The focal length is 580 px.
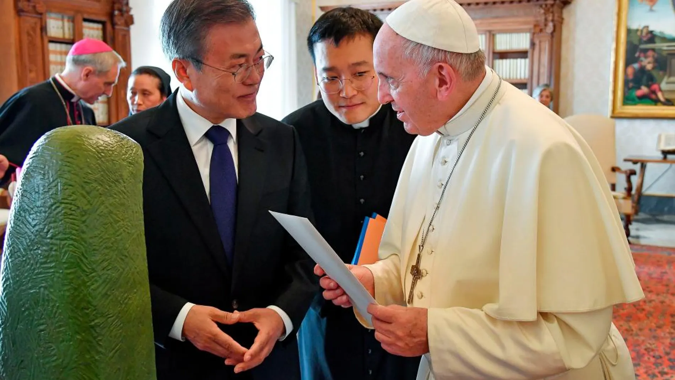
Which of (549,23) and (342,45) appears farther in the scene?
(549,23)

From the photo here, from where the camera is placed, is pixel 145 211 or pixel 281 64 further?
pixel 281 64

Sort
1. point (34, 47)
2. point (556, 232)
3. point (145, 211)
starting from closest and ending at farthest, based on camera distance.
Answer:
point (556, 232)
point (145, 211)
point (34, 47)

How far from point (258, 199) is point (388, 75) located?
19.7 inches

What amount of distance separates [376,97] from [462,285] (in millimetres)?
870

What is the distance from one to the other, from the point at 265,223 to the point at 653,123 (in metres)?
8.48

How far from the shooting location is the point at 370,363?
198 centimetres

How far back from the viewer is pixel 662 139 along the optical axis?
26.4 feet

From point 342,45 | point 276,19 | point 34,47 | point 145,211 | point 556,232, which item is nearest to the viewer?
point 556,232

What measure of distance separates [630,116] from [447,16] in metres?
8.23

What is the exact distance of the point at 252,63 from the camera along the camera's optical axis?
64.3 inches

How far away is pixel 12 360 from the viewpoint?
0.64 meters

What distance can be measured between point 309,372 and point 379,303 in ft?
2.31

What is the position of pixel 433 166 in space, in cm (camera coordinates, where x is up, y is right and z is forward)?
(7, 27, 161)

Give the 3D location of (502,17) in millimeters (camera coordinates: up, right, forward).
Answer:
(2639, 2527, 8906)

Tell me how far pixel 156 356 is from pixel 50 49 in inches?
228

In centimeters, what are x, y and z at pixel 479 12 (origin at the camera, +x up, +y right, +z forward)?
(275, 220, 903)

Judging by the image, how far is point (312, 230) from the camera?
1.15 meters

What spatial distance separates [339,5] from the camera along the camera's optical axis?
1000 cm

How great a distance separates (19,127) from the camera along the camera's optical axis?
421cm

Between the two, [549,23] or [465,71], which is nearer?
[465,71]

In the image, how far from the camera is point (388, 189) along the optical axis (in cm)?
205

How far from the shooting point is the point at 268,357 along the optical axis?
163 centimetres
